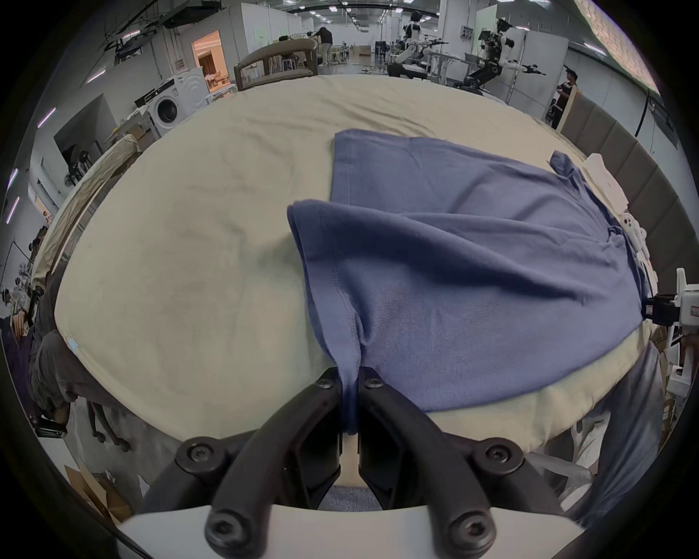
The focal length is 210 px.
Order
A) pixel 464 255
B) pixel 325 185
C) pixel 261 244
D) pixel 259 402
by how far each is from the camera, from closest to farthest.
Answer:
1. pixel 259 402
2. pixel 464 255
3. pixel 261 244
4. pixel 325 185

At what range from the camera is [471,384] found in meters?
0.125

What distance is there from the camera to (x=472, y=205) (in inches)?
7.34

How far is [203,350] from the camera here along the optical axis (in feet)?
0.425

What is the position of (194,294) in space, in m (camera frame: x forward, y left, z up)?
(0.144, 0.133, -0.013)

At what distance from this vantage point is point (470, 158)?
0.705ft

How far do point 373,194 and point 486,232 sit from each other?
0.389 feet

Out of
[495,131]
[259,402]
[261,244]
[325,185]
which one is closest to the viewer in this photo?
[259,402]

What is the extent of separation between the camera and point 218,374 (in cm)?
12.4

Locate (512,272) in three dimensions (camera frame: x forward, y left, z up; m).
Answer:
(0.146, -0.144, 0.007)

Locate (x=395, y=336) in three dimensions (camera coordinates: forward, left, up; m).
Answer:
(0.138, -0.032, -0.039)

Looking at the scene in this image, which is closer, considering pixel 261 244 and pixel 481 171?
pixel 261 244

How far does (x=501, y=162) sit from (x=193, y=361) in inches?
16.89

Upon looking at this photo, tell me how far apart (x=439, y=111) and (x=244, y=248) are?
1.587ft

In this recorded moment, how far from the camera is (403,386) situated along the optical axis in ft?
0.410

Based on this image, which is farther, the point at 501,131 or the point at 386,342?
the point at 501,131

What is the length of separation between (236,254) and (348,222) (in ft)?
0.335

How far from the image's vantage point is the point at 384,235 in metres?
0.140

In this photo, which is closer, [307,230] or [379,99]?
[307,230]

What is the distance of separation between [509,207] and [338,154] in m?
0.218

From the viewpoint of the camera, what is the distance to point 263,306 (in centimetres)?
14.6

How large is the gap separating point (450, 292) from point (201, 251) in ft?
0.733

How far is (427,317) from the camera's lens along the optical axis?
144mm
